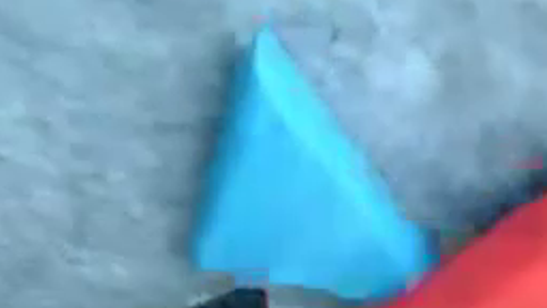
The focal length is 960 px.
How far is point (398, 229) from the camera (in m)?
0.12
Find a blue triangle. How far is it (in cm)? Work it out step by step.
Pixel: (295, 210)
Endpoints: (196, 263), (353, 144)
Span in the image = √((353 - 196)² + (263 - 144)²) = 197 px
True span ≈ 2.5 cm
Distance = focal length × true span / span in the image = 960 × 2.5 / 197 = 12.2 cm
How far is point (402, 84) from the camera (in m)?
0.11
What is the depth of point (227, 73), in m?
0.11
